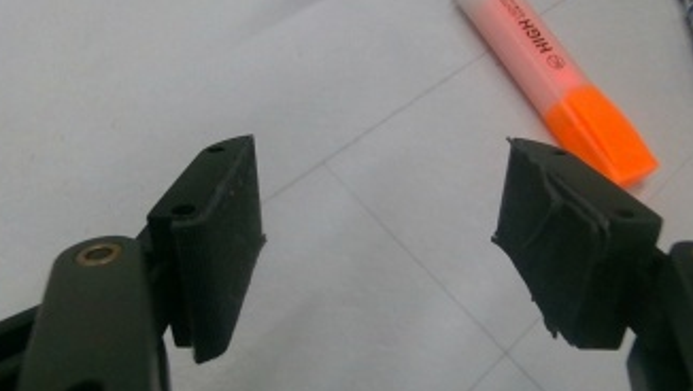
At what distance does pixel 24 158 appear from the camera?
6.66 inches

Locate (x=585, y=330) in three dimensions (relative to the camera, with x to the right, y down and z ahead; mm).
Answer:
(43, 24, 81)

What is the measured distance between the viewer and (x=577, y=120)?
178 millimetres

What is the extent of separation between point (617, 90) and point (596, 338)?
15.9cm

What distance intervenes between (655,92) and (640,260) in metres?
0.16

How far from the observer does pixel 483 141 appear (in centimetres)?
18.5

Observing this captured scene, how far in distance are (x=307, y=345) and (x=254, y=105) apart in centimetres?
9.8

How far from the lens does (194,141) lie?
0.581 ft

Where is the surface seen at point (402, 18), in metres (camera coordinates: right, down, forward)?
(0.026, -0.082, 0.217)

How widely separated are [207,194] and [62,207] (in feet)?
0.34

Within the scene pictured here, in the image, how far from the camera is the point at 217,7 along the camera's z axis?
8.43 inches

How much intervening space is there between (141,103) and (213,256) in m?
0.13

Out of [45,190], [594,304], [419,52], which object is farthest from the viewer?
[419,52]

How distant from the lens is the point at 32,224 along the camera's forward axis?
15.6 centimetres

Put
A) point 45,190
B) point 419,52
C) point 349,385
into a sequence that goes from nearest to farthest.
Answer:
point 349,385 < point 45,190 < point 419,52

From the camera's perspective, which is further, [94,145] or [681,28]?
[681,28]

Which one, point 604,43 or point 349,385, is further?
point 604,43

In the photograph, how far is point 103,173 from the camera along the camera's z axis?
0.551 feet

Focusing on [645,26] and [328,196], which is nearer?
[328,196]

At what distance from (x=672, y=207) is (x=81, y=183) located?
22.0 cm

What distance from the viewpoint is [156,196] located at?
164mm

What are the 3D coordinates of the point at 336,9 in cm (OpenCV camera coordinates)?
(-0.4, -8.6, 21.7)

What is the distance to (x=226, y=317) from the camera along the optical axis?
0.284 feet
